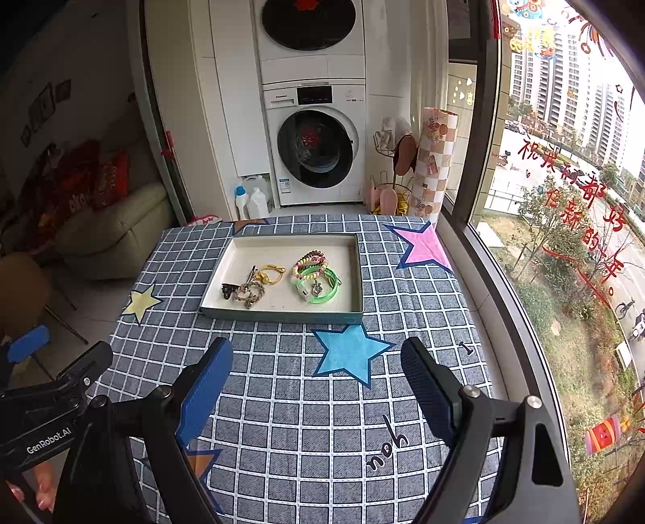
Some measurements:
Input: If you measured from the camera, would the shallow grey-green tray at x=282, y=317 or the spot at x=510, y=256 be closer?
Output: The shallow grey-green tray at x=282, y=317.
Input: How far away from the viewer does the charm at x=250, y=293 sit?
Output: 45.9 cm.
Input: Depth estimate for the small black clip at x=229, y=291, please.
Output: 46.7 cm.
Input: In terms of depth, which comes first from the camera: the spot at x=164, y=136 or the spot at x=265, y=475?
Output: The spot at x=265, y=475.
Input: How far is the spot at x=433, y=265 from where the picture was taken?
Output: 50.2 cm.
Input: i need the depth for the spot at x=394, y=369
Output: 35.2 cm.
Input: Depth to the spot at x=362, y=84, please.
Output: 108.5 cm.
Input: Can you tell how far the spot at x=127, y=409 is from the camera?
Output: 6.1 cm.
